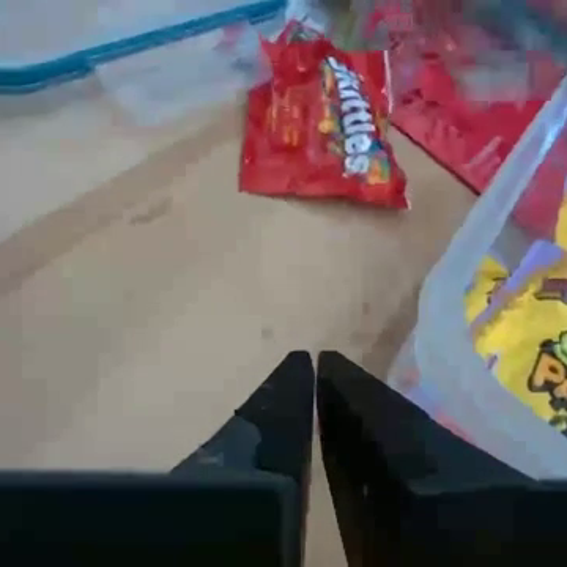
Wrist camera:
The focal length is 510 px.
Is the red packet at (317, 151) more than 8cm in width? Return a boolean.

false

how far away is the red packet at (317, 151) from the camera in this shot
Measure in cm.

~21.5cm

